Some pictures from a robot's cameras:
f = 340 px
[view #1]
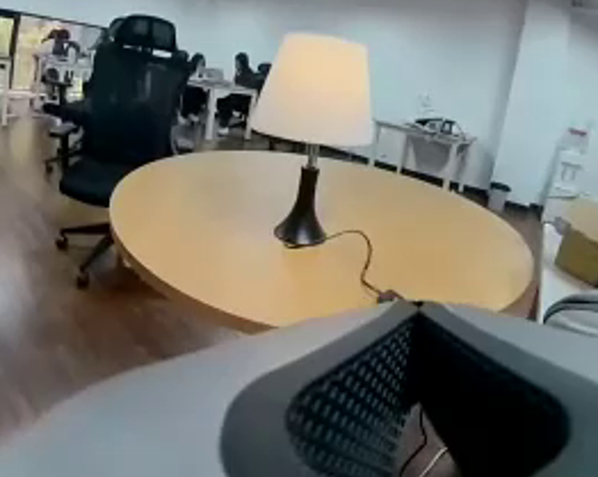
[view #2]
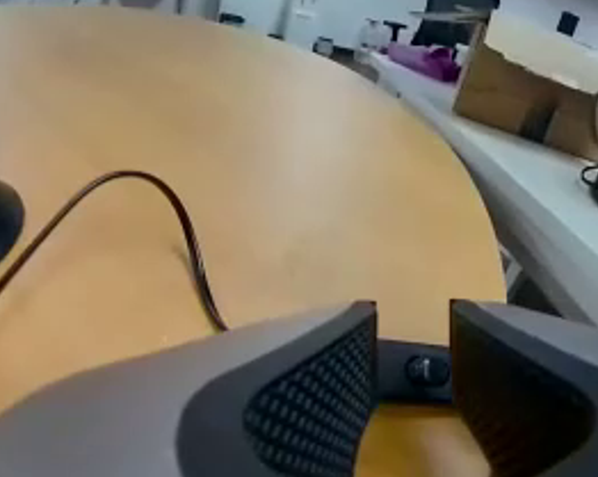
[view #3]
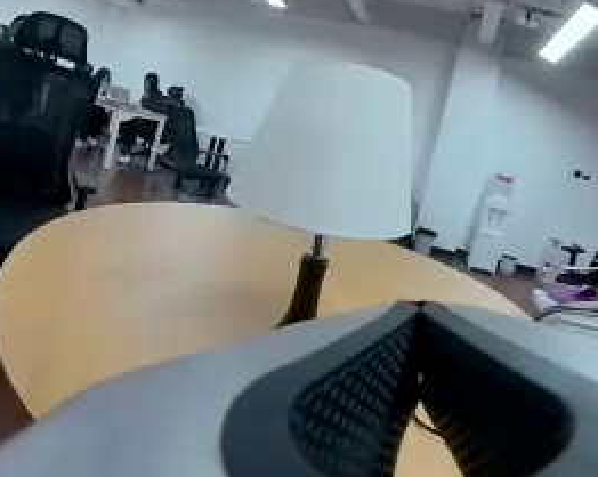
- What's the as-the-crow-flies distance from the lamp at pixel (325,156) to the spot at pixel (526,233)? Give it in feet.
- 14.1 ft.
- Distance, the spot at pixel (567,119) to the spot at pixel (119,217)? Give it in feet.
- 14.7 ft.
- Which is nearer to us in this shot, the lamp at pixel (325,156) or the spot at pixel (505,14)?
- The lamp at pixel (325,156).
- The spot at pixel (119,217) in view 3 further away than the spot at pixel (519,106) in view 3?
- No.
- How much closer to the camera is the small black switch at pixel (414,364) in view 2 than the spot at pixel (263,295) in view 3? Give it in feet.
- 1.6 ft.
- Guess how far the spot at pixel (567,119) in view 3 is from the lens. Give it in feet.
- 10.3 ft.
